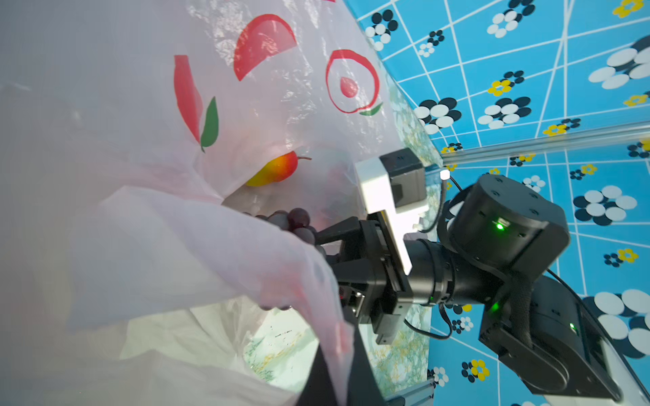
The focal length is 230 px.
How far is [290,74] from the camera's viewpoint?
204mm

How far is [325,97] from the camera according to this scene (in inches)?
8.85

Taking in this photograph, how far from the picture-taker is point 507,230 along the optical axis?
0.175 metres

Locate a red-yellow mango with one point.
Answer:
(275, 170)

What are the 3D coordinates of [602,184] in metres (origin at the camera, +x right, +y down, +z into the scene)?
(0.730, -0.007, 0.629)

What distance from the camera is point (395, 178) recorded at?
0.502 ft

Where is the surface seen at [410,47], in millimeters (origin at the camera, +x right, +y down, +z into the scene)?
(179, -333, 575)

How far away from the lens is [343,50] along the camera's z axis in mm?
209

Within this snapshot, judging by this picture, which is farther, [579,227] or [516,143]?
[516,143]

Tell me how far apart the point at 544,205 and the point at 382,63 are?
50.2 cm

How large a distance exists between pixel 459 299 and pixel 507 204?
0.323 feet

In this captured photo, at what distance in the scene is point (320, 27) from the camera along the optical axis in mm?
195

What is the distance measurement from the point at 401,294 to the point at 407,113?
0.596 m

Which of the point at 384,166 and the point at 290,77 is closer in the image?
the point at 384,166

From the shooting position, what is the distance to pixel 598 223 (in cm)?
60.8

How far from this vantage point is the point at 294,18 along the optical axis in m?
0.185

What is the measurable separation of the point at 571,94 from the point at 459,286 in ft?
2.271

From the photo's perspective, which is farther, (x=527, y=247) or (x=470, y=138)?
(x=470, y=138)
